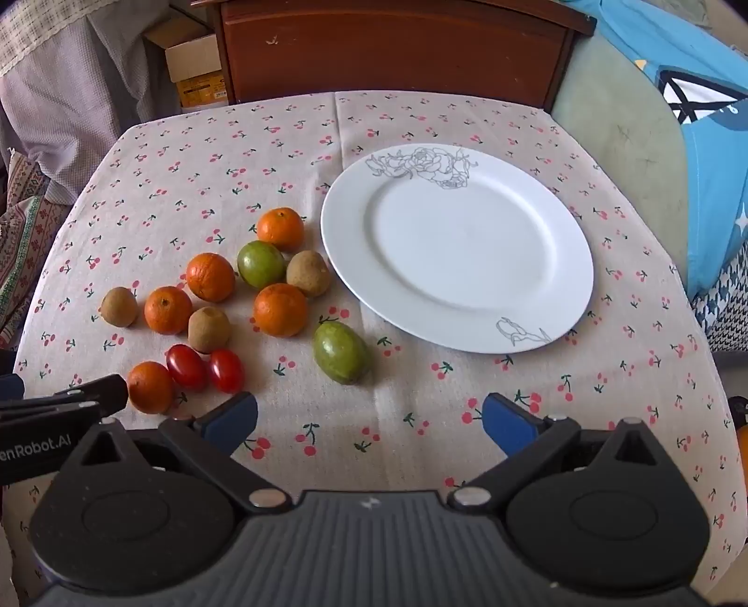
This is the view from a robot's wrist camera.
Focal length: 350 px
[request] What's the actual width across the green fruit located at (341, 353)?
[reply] 3.4 centimeters
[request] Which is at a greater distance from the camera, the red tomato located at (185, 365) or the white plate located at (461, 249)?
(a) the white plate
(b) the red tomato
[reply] (a)
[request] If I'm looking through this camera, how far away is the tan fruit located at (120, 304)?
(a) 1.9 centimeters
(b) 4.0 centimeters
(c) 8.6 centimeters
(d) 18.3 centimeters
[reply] (d)
